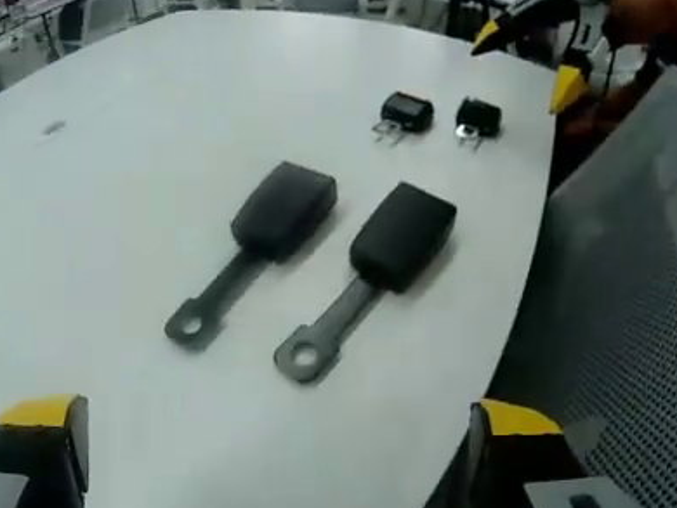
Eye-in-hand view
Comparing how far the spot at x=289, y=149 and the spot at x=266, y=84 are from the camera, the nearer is the spot at x=289, y=149.
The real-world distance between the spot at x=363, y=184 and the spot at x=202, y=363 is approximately 0.191 meters.
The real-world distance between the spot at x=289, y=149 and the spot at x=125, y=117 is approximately 0.231 meters.
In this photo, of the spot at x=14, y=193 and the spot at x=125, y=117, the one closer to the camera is the spot at x=14, y=193.
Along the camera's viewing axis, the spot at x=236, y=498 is 0.145 meters out.
